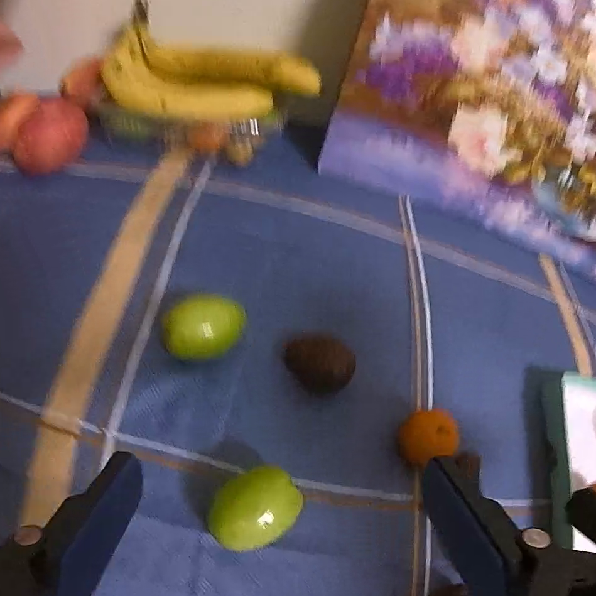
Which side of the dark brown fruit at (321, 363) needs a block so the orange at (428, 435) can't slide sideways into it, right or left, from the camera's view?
right
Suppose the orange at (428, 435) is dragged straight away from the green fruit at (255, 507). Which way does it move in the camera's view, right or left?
right
